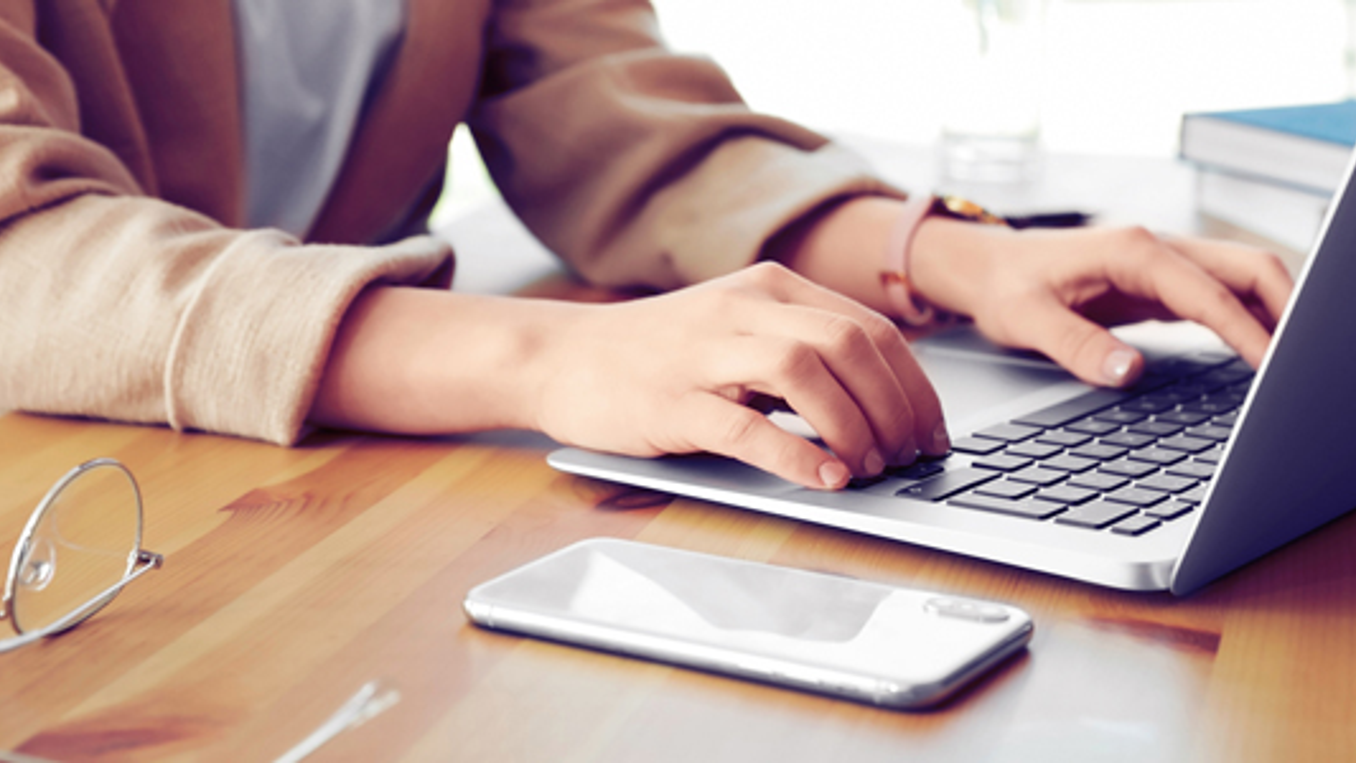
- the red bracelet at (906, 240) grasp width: 5.3 centimetres
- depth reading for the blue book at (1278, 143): 100.2 centimetres
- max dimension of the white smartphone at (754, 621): 14.4 centimetres
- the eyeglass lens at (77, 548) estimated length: 5.5 centimetres
